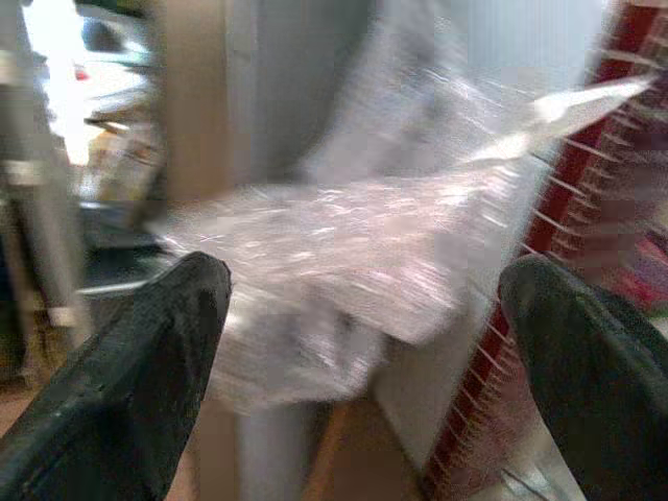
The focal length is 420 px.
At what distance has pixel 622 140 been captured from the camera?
18.09 inches

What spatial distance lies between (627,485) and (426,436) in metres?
0.839

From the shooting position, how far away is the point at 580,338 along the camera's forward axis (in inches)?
2.82

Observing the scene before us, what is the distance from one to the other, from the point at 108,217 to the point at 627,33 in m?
0.882

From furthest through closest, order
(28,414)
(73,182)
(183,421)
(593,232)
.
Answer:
(73,182) > (593,232) > (183,421) > (28,414)

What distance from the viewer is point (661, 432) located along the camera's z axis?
58 millimetres

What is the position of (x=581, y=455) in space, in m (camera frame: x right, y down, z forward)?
(0.044, 0.037, 0.073)

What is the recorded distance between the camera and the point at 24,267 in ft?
2.882

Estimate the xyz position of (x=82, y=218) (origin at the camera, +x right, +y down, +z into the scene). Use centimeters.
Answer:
(-50.0, -5.7, 84.5)

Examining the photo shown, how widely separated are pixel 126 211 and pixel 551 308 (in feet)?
2.986

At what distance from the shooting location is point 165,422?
0.230 ft

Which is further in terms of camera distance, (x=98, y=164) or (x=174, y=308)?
(x=98, y=164)

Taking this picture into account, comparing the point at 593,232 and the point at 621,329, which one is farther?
the point at 593,232

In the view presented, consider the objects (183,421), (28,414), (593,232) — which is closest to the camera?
(28,414)

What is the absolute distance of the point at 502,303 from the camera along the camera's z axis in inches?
4.19

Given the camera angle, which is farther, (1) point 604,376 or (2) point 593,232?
(2) point 593,232

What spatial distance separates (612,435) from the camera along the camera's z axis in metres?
0.066

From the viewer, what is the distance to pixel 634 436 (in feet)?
0.203

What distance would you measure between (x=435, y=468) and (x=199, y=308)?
85.3 centimetres

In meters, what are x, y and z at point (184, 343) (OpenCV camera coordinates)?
(-0.027, 0.018, 0.076)

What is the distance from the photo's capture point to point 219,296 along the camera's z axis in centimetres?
9.6

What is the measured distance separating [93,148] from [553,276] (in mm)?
945
